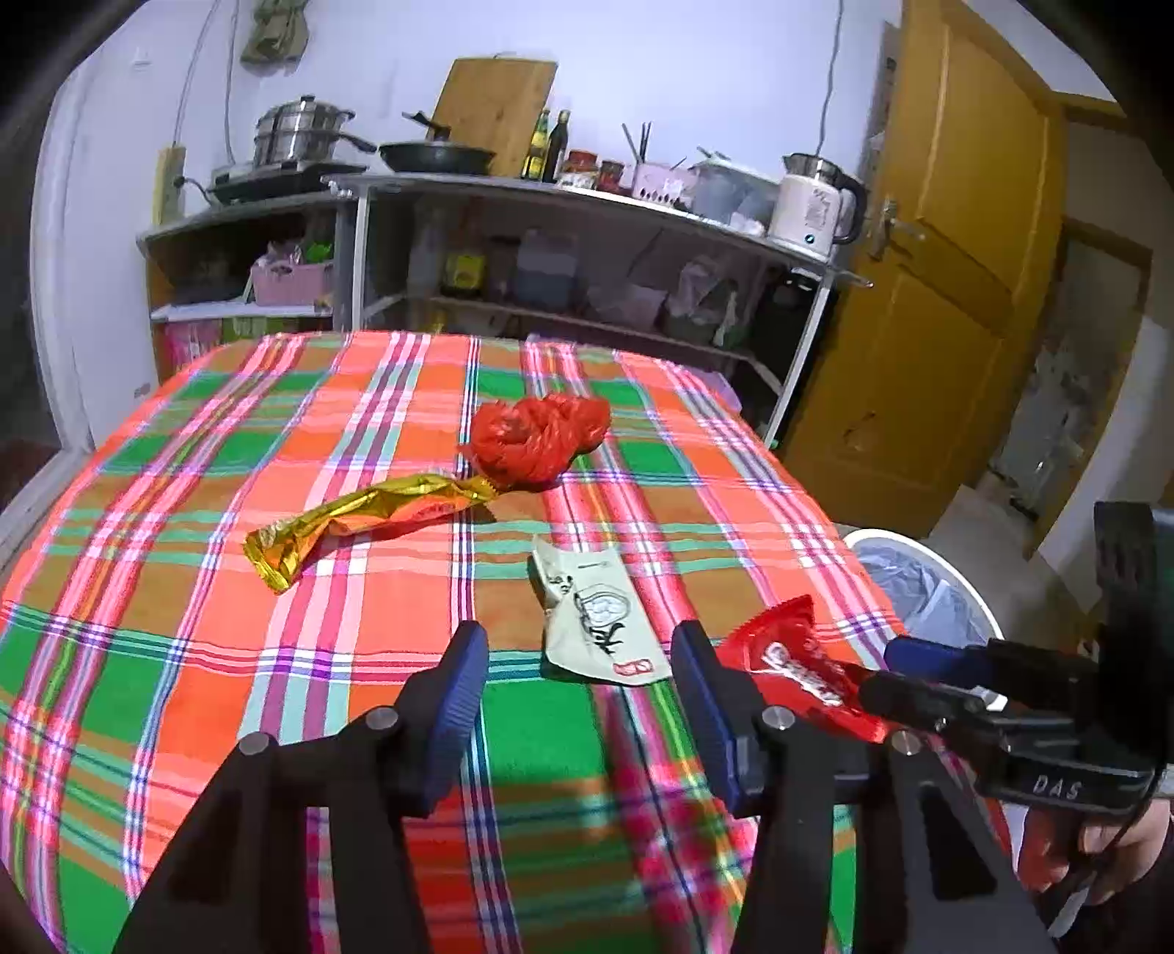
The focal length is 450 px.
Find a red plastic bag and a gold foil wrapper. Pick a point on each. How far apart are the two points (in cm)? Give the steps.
Red plastic bag: at (523, 445), depth ≈ 24.7 cm
Gold foil wrapper: at (279, 548), depth ≈ 17.2 cm
Difference in the image plane ≈ 11.9 cm
Depth difference = 24.7 − 17.2 = 7.5 cm
Distance = √(difference in the image plane² + depth difference²) = √(11.9² + 7.5²) = 14.1 cm
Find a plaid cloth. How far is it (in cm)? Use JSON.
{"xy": [580, 829], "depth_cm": 12.5}
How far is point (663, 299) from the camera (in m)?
1.11
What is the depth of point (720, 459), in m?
0.35
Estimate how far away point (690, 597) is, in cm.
22.5
